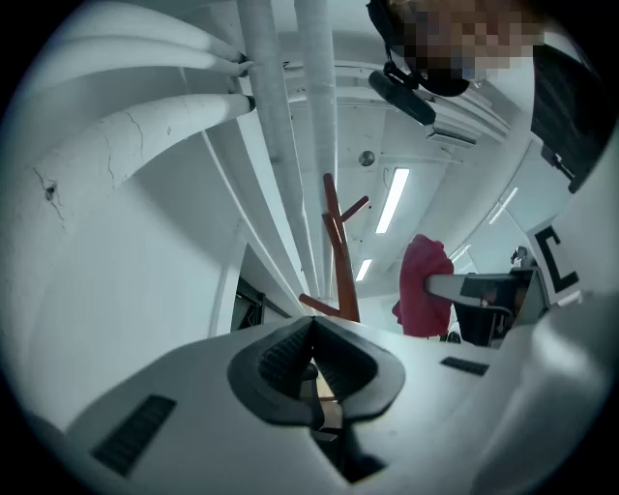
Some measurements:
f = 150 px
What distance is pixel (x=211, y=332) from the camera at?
42.8 cm

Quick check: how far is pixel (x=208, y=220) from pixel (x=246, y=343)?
60.6 cm

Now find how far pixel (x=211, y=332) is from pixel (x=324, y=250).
104.5 cm

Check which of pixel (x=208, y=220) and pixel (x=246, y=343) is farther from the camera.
pixel (x=208, y=220)

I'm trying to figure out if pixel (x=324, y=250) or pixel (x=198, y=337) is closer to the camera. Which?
pixel (x=198, y=337)

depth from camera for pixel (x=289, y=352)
7.9 cm

